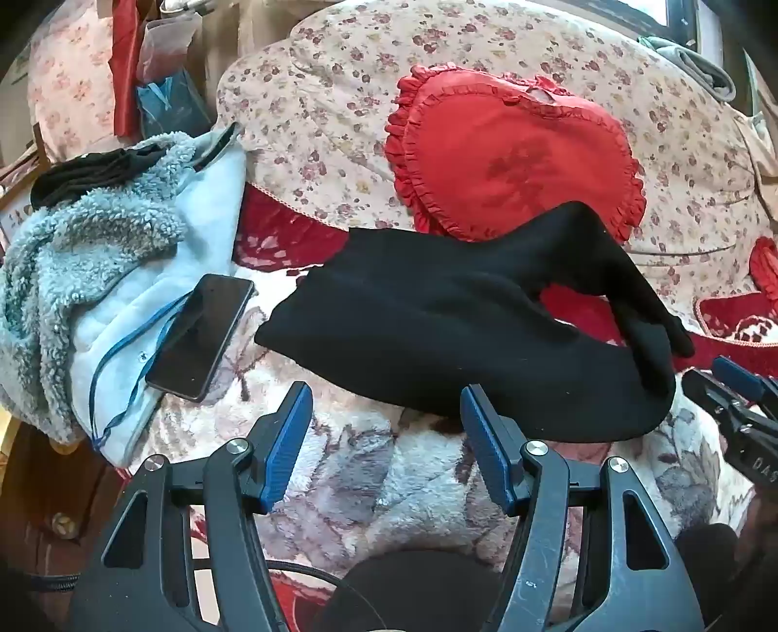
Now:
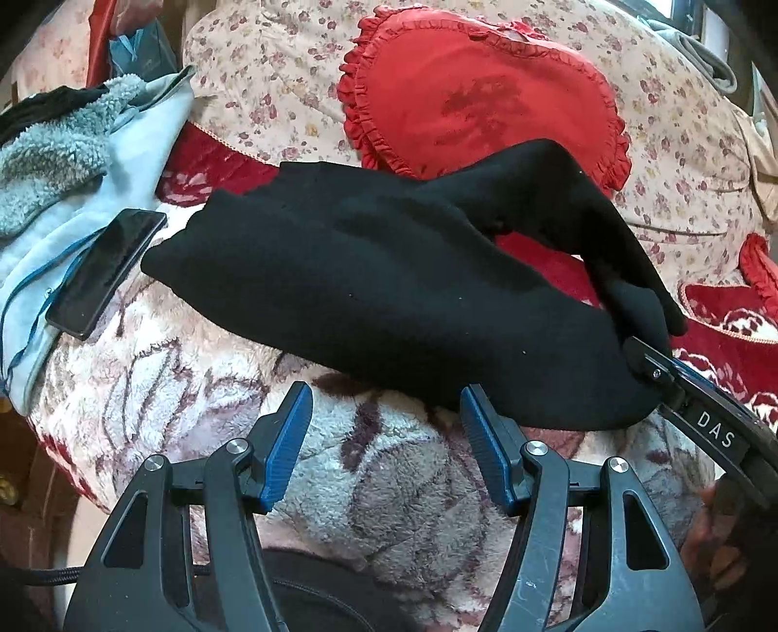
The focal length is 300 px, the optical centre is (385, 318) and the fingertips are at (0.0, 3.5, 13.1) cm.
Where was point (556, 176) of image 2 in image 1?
[584, 235]
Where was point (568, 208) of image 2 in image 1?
[593, 264]
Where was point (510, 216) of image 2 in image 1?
[549, 276]
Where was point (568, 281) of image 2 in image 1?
[596, 325]
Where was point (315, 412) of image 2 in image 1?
[433, 446]
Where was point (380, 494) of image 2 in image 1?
[482, 496]
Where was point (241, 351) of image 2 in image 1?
[376, 410]
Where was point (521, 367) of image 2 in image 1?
[559, 398]
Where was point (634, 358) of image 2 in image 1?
[648, 381]
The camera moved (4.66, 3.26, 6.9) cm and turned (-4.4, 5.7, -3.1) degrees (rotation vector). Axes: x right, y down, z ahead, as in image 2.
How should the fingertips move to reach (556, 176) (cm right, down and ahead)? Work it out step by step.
Same point in image 1: (584, 235)
Lens distortion: too large to triangulate
Estimated depth ~ 23.6 cm
Right of the camera ~ 16.9 cm
Down from the camera ~ -14.0 cm
Offset = (right, down, depth) - fingertips = (16.9, -14.0, 23.6) - (0.0, 3.5, 13.1) = (16.9, -17.5, 10.5) cm
Between the fingers? no
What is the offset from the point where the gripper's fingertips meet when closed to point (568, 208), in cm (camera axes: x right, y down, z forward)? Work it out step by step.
Same point in image 1: (593, 264)
Lens distortion: too large to triangulate
Estimated depth ~ 24.4 cm
Right of the camera ~ 18.2 cm
Down from the camera ~ -10.9 cm
Offset = (right, down, depth) - fingertips = (18.2, -10.9, 24.4) - (0.0, 3.5, 13.1) = (18.2, -14.4, 11.3) cm
Between the fingers? no
